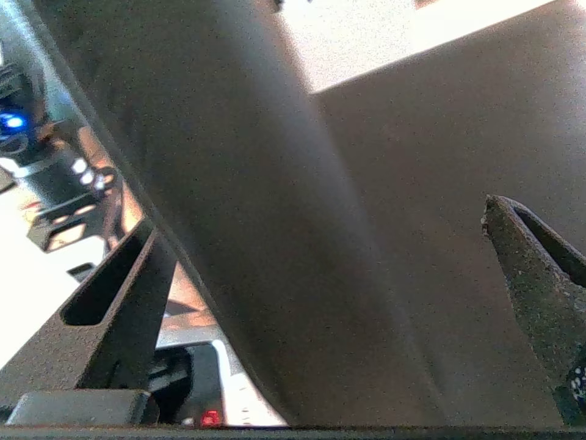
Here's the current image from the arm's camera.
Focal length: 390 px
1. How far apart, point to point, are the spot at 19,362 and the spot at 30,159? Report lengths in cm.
61.3 cm
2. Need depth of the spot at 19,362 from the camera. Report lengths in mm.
68 mm
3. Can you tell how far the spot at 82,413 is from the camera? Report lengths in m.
0.058 m
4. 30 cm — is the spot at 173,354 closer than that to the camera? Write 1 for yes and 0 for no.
0
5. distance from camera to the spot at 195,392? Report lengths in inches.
22.4 in
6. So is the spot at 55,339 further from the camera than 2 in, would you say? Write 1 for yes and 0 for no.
1
